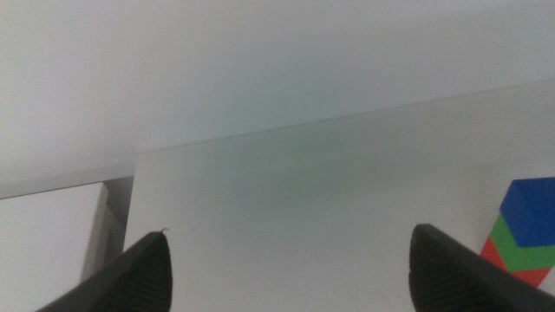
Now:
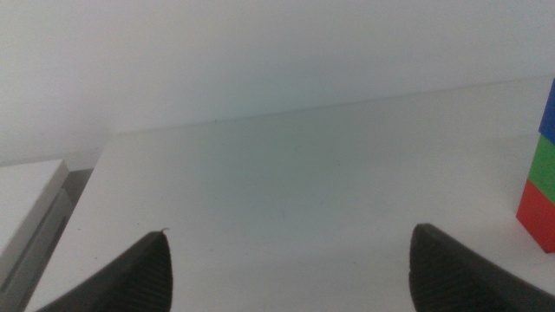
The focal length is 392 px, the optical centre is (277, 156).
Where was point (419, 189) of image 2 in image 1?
[409, 222]
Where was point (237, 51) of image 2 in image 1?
[252, 82]
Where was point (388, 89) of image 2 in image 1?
[389, 102]
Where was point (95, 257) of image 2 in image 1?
hidden
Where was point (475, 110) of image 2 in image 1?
[466, 127]
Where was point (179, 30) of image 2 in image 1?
[199, 69]
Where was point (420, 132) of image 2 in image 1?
[415, 154]
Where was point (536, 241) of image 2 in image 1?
hidden
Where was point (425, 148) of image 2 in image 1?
[418, 175]
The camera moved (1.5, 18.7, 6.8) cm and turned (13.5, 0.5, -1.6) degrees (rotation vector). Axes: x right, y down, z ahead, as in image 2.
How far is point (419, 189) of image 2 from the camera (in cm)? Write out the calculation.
Match in image 1: (409, 222)
Lens distortion: small
Corrected for the turn = (409, 222) rotated by (-13.5, -0.5, 1.6) degrees = (411, 327)
Parallax in y = 327 - 189 = 138 px
Pixels from centre = 327 - 156 = 171 px
Depth = (focal length * move down - pixels from centre * move ahead) / parallax = (392 * 18.7 - 171 * 6.8) / 138 = (7330.4 - 1162.8) / 138 = 6167.6 / 138 = 44.7 cm
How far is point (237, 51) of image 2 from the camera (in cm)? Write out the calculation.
Match in image 1: (252, 82)
Lens distortion: small
Corrected for the turn = (252, 82) rotated by (-13.5, -0.5, 1.6) degrees = (250, 175)
Parallax in y = 175 - 51 = 124 px
Pixels from centre = 175 - 156 = 19 px
Depth = (focal length * move down - pixels from centre * move ahead) / parallax = (392 * 18.7 - 19 * 6.8) / 124 = (7330.4 - 129.2) / 124 = 7201.2 / 124 = 58.1 cm
